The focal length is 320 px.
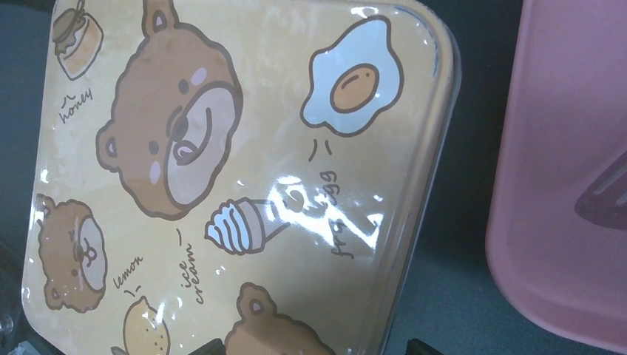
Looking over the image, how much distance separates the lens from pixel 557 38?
131 millimetres

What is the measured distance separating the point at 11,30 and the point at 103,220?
0.846 feet

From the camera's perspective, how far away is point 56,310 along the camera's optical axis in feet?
0.51

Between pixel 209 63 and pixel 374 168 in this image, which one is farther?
pixel 209 63

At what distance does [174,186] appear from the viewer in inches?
5.18

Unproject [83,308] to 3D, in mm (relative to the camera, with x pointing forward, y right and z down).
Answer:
(147, -109, 62)

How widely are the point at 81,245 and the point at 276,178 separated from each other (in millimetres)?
110

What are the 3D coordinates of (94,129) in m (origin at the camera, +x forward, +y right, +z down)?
(0.150, -0.105, -0.023)

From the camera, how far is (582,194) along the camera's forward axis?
128mm

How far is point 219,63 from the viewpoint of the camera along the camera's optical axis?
0.407 feet

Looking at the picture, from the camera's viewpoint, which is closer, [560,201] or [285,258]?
[285,258]

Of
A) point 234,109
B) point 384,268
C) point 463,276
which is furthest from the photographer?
point 463,276

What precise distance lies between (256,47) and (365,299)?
9.7cm

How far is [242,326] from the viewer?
11.4 centimetres

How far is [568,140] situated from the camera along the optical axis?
0.13 m

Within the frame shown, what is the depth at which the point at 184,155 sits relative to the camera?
0.13 meters

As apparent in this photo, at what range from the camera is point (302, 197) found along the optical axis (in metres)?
0.11

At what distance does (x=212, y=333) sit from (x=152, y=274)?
0.126 feet

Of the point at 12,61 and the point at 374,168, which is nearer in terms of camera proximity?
the point at 374,168

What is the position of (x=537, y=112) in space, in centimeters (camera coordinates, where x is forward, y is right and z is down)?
(13.3, 9.4, -2.7)

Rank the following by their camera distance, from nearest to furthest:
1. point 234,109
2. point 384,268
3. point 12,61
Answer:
1. point 384,268
2. point 234,109
3. point 12,61

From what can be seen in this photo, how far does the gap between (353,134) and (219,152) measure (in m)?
0.05

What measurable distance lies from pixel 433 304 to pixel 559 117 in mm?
98
